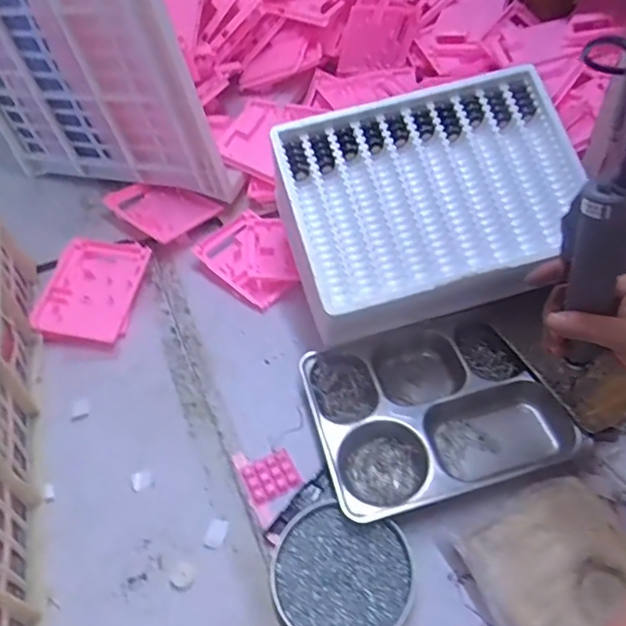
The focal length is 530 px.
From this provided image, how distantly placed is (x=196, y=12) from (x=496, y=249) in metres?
0.625

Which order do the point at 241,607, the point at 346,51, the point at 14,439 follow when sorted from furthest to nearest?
the point at 346,51, the point at 14,439, the point at 241,607

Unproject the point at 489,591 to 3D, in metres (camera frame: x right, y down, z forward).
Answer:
(0.164, 0.259, 0.497)

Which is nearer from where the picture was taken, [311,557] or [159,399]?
[311,557]

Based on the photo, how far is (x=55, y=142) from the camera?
3.044ft

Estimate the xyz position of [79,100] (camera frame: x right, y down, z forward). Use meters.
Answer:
(-0.365, -0.333, 0.836)

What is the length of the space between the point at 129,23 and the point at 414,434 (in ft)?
2.065

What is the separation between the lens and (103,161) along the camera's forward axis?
3.030 feet

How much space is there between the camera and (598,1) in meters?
1.000

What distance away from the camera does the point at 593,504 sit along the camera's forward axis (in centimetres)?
54.7

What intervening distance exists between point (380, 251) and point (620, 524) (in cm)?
37.9

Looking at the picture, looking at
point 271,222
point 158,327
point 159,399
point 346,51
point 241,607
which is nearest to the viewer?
point 241,607

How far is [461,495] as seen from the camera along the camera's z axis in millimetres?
556

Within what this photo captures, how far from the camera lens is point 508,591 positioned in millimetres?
499

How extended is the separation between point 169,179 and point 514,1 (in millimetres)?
852

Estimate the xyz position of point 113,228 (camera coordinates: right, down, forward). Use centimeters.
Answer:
(-33.6, -14.2, 90.0)

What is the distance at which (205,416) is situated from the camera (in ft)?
2.188

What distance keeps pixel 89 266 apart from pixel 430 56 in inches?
31.68

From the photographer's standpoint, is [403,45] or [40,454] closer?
[40,454]

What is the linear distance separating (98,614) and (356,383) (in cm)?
36.6

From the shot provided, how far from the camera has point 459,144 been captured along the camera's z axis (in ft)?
2.201

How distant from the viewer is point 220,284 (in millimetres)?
809

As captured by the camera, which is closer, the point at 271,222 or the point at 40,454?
the point at 40,454
